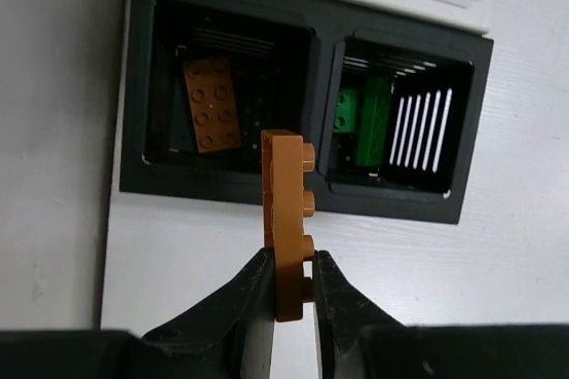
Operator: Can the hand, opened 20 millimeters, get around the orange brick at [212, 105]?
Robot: no
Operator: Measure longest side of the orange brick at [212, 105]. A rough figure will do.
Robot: close to 65 millimeters
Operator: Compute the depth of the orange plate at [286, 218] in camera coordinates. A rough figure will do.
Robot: Depth: 131 millimeters.
